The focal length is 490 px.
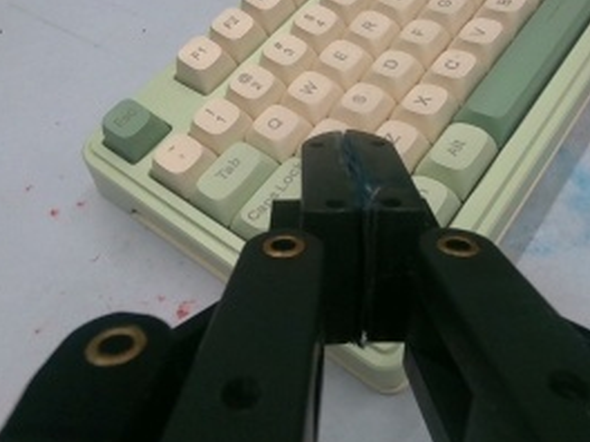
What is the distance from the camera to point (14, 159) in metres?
0.236

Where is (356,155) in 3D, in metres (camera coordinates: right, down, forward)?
(0.013, -0.014, 0.100)

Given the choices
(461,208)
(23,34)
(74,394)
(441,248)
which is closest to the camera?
(74,394)

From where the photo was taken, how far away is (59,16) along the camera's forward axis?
11.76 inches

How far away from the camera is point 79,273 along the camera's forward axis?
190 mm

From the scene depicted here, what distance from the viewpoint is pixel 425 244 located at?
76 millimetres

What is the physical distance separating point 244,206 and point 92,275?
3.00 inches

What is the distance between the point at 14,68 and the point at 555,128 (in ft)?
0.917

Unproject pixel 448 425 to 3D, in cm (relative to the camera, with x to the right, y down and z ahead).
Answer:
(2.2, 2.9, 6.9)

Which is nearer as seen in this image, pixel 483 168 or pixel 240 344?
pixel 240 344

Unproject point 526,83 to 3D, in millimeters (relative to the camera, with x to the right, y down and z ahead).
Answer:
(76, -45, 154)

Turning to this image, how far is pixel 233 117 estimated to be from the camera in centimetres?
16.7

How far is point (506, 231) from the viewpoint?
14.9 centimetres

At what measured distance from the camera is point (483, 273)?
0.228 ft

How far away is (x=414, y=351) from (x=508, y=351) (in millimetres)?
30

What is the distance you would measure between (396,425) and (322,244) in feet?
0.273

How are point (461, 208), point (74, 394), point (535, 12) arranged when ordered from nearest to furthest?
1. point (74, 394)
2. point (461, 208)
3. point (535, 12)

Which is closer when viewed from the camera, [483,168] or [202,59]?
[483,168]

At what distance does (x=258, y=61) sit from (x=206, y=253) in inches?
3.13

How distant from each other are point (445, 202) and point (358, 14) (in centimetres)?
9.0

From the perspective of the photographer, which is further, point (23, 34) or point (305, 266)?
point (23, 34)

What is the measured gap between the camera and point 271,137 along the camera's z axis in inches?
6.37

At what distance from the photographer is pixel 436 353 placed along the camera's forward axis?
75 mm
